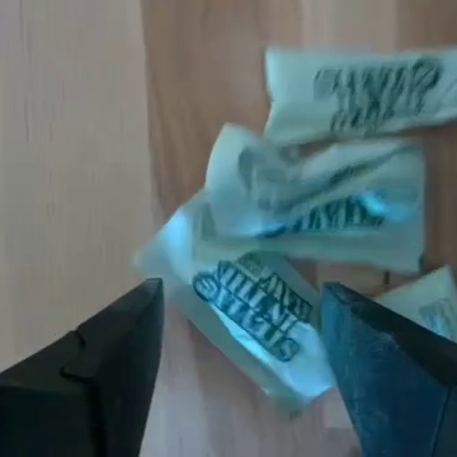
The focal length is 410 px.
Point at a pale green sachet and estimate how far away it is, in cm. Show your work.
Pixel: (344, 94)
Edge pixels: (383, 55), (383, 133)
Apparent size = 133 - 55 = 78 px
True size: about 2.1 cm
Distance = focal length * true size / apparent size = 410 * 2.1 / 78 = 11.0 cm
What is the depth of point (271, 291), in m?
0.11
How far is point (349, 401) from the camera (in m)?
0.09
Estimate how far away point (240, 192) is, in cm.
10.1
